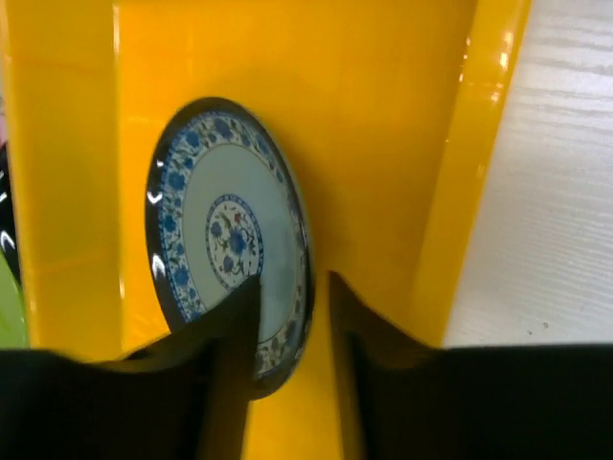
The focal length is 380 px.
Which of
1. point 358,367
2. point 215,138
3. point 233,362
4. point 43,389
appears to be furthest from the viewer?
point 215,138

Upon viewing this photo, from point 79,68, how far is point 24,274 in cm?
13.4

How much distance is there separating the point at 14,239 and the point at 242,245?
10.41 inches

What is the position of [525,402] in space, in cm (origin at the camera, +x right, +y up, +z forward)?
(1.8, -1.4, 3.0)

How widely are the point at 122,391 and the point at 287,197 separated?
0.410ft

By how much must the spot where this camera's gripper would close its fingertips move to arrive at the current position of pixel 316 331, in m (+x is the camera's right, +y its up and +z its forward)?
(0.009, -0.032, 0.048)

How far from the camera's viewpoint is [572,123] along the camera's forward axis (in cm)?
13.1

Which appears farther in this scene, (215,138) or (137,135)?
(137,135)

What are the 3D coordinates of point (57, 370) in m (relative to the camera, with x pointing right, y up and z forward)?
(-0.022, -0.012, 0.033)

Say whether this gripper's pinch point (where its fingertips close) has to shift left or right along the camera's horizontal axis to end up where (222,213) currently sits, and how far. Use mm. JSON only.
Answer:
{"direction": "left", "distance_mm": 41}

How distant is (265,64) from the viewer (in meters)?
0.183

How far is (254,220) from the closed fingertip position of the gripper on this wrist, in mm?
54

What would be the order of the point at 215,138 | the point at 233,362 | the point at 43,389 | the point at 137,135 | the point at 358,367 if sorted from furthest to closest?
the point at 137,135, the point at 215,138, the point at 233,362, the point at 358,367, the point at 43,389

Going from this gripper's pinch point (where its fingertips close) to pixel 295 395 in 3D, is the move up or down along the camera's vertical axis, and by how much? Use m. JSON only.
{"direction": "down", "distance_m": 0.073}

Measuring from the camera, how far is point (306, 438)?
0.218m

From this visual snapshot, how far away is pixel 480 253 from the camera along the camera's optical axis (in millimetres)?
155

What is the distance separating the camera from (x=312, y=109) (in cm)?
17.6

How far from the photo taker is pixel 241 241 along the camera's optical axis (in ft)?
0.650

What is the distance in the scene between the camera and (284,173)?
15.9 centimetres

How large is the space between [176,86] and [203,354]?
0.604 ft

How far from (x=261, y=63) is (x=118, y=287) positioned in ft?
0.648

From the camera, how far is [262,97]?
0.187 metres

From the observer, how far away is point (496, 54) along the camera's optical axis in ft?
0.304

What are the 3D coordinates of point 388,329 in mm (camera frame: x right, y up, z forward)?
(19, -23, 90)

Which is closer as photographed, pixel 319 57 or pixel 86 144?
pixel 319 57

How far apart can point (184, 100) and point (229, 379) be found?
0.178 m

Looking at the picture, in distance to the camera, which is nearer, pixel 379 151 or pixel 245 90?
pixel 379 151
